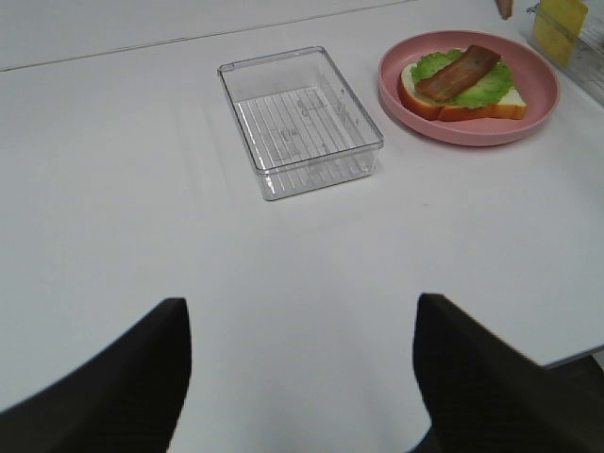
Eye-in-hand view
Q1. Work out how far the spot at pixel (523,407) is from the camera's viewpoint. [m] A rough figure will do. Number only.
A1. 0.07

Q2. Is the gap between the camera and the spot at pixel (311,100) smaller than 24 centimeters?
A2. No

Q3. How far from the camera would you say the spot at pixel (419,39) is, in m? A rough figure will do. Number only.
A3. 0.62

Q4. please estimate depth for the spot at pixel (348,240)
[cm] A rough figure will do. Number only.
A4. 44

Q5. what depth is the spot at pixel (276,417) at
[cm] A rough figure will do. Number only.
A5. 34

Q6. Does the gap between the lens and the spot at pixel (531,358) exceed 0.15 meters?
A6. Yes

